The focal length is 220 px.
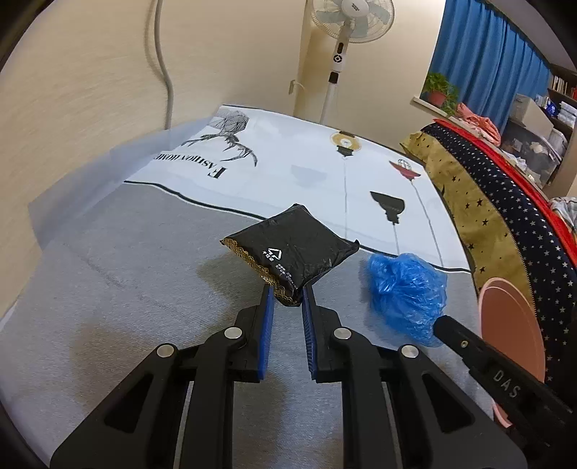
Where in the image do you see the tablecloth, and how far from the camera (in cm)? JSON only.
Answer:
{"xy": [144, 288], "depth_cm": 14.5}

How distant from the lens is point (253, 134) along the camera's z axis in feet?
1.255

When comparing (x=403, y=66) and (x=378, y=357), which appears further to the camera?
(x=403, y=66)

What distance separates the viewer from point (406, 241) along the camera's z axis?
242mm

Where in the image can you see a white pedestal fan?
[346, 21]

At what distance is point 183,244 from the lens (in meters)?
0.183

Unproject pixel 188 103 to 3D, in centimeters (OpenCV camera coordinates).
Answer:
(-17.7, -23.4, 31.3)

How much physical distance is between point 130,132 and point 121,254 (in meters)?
0.174

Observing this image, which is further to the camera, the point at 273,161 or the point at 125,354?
the point at 273,161

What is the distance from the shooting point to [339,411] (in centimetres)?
11.0

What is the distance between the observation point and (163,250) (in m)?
0.174

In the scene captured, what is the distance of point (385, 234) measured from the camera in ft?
0.803

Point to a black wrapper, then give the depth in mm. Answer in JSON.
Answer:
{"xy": [292, 254], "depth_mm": 142}

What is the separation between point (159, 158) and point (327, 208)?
0.823ft

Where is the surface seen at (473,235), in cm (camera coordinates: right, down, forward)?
(48.3, -0.1, 43.2)

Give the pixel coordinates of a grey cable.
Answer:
(162,65)

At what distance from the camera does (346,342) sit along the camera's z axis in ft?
0.234

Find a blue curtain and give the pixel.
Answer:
(486,54)

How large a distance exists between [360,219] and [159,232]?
0.220 meters

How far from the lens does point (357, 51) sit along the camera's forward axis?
962 mm

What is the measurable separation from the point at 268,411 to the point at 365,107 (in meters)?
1.551
